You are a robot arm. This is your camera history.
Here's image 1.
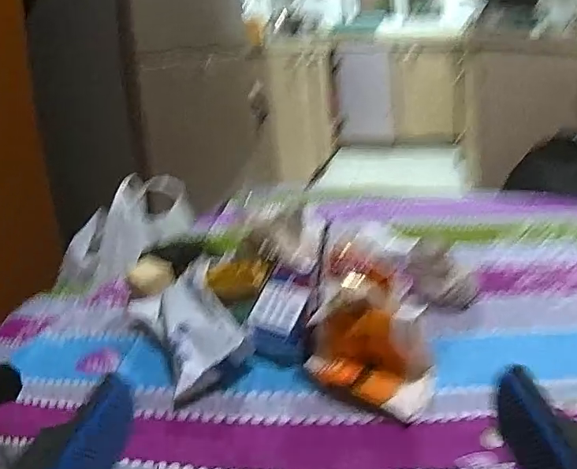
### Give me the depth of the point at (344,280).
33.1 centimeters.

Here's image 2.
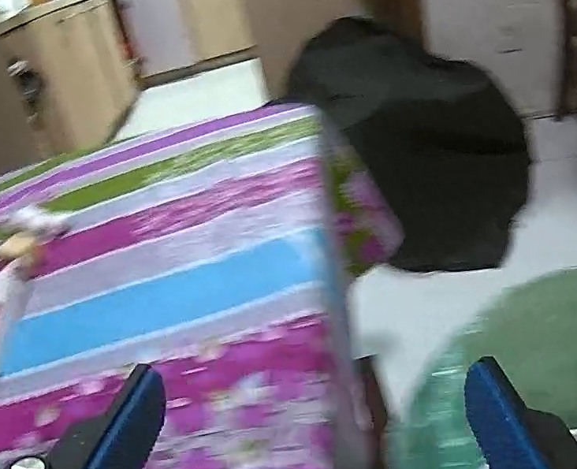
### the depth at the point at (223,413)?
25.0 centimeters.

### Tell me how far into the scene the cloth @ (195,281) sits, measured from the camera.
35.1 centimeters.

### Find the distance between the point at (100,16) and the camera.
237.5 centimeters.

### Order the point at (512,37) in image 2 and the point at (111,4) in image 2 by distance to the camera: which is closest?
The point at (512,37) in image 2.

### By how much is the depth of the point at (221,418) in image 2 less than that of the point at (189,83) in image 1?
92.2 centimeters.

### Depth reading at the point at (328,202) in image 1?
69.0 centimeters.

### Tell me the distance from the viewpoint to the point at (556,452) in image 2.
7.6 centimeters.

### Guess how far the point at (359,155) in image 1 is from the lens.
323.3 centimeters.

